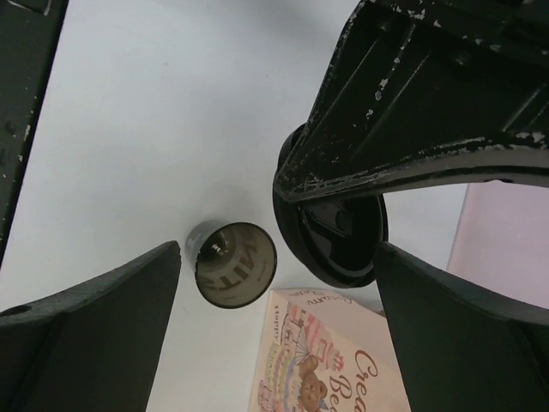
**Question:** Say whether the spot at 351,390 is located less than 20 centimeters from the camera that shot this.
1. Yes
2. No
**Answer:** 2.

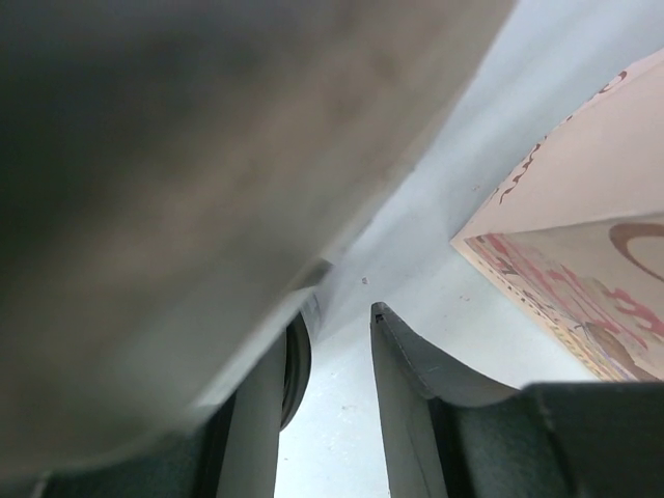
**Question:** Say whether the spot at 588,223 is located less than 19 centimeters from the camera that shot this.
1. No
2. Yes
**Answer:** 2.

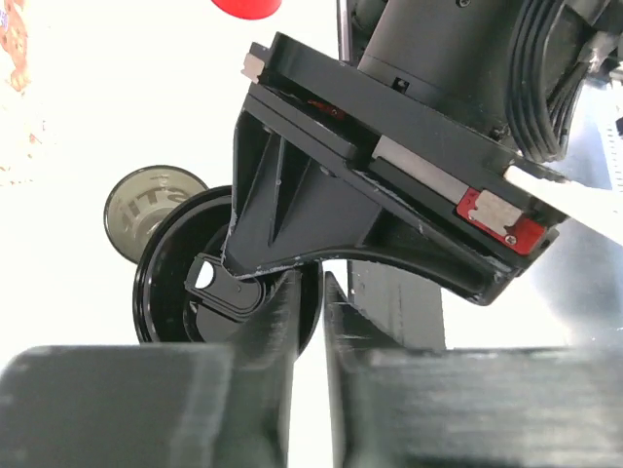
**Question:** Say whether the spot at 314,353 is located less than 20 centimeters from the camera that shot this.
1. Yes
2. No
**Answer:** 2.

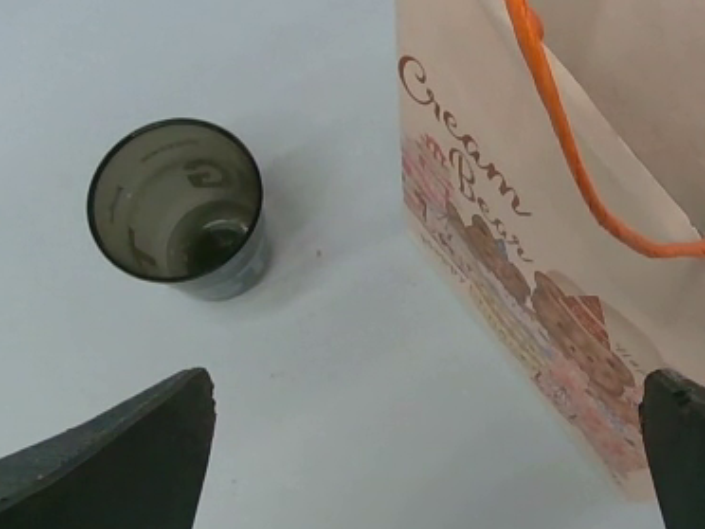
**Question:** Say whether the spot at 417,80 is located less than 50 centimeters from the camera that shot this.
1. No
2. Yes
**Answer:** 2.

